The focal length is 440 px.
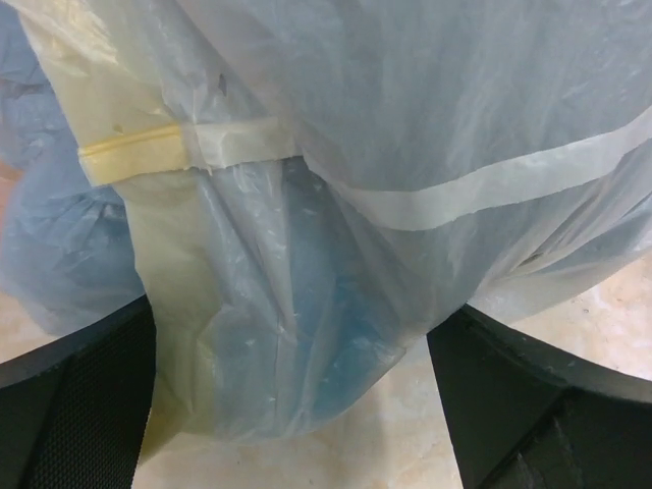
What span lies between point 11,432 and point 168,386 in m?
0.065

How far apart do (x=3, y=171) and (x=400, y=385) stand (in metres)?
0.191

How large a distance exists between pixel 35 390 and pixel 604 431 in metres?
0.089

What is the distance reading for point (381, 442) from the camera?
0.557ft

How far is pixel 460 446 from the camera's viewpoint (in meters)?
0.118

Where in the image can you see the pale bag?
[295,307]

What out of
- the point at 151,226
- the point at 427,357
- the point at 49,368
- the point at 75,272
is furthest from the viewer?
the point at 427,357

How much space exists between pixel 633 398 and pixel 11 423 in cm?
9.5

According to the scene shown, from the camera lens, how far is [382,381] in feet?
0.576

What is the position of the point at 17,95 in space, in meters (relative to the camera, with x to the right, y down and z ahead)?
(-0.137, -0.066, 0.185)

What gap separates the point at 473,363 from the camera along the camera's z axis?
0.111m

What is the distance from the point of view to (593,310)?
19.3cm

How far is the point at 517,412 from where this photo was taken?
0.292ft

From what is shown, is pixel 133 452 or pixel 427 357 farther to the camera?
pixel 427 357

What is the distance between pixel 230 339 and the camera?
0.382ft

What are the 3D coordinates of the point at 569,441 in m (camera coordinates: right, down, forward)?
(0.039, 0.032, 0.072)

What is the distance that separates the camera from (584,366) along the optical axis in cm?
9.2
